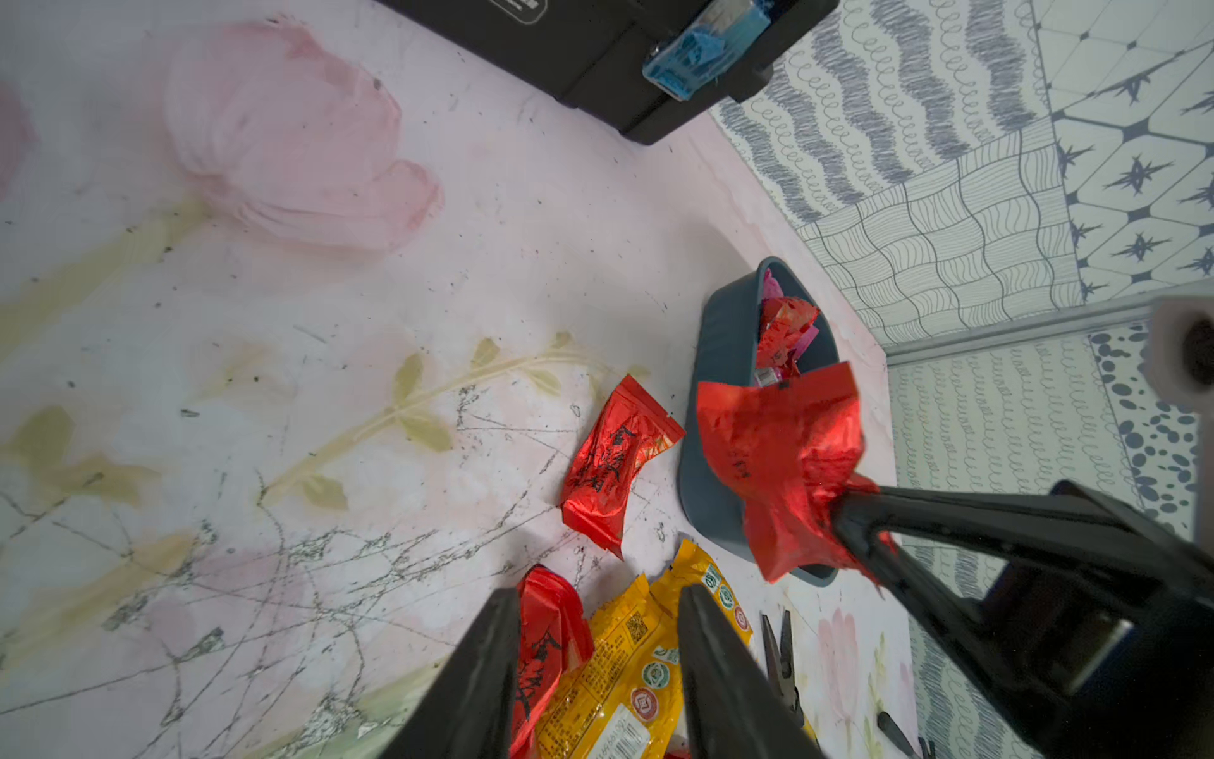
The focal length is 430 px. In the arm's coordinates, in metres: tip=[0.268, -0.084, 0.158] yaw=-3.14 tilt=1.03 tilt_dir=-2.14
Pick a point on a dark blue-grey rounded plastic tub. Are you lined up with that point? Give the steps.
Dark blue-grey rounded plastic tub: pixel (719, 343)
Going straight down, the gripper lands at: (396, 569)
Gap right in the image: about 0.226 m
Gap up in the image: about 0.155 m
Image right, in the arm's axes = (cos(yaw), sin(yaw)) = (cos(-3.14), sin(-3.14)) = (-1.000, -0.002)
Image up, in the arm's axes = (-sin(yaw), cos(yaw)) = (0.002, -1.000)
Move = gap right * image right + gap up * image up = 0.226 * (-1.000, -0.002) + 0.155 * (0.002, -1.000) = (-0.226, -0.155) m
New position = tip + move = (0.268, -0.084) + (-0.226, -0.155) = (0.042, -0.239) m
Length of the move = sqrt((-0.226)^2 + (-0.155)^2) = 0.274 m
Lined up (within 0.02 m)? 0.274 >= 0.02, so no
